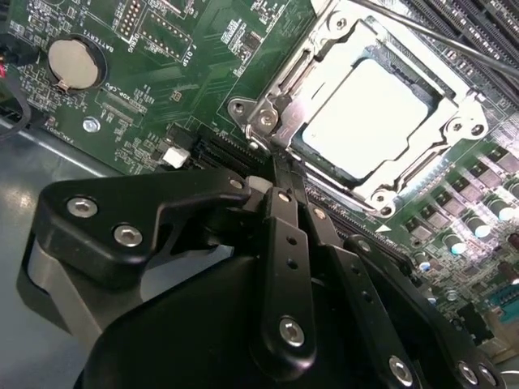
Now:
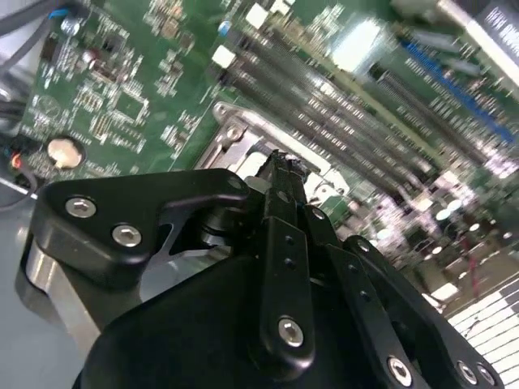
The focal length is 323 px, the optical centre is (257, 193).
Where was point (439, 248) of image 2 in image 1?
out of view
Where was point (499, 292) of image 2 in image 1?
out of view
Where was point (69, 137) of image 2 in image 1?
[81, 38]
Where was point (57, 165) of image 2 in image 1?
[63, 85]
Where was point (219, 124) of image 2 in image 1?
[315, 15]
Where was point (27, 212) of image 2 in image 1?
[16, 155]
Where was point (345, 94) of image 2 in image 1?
out of view
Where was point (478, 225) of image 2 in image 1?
out of view
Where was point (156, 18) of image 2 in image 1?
out of view
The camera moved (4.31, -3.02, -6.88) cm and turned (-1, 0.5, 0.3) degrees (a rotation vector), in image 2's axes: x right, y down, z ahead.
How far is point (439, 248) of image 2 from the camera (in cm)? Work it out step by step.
In image 1: out of view, so can't triangulate
Estimated depth: about 22.6 cm
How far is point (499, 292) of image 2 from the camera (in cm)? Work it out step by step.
In image 1: out of view, so can't triangulate
Estimated depth: about 21.0 cm
